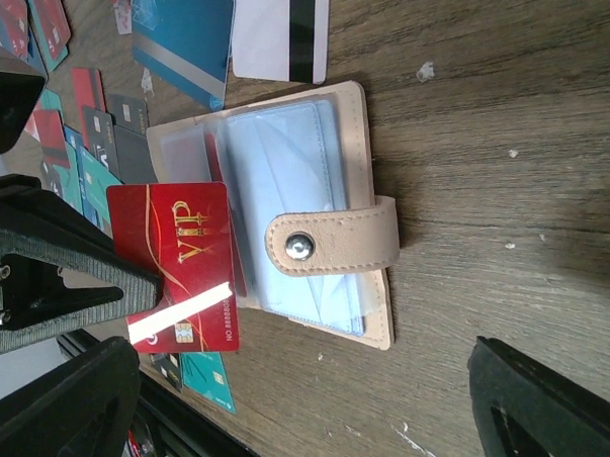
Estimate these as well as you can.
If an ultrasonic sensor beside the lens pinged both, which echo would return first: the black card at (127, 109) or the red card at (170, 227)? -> The red card
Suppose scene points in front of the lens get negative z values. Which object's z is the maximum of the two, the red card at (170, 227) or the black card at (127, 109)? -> The red card
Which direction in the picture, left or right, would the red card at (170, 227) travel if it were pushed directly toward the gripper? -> Right
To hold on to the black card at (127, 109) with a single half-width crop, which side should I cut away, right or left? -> Right
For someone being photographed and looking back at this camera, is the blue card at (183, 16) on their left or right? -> Right
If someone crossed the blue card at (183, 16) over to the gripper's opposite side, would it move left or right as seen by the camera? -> Right
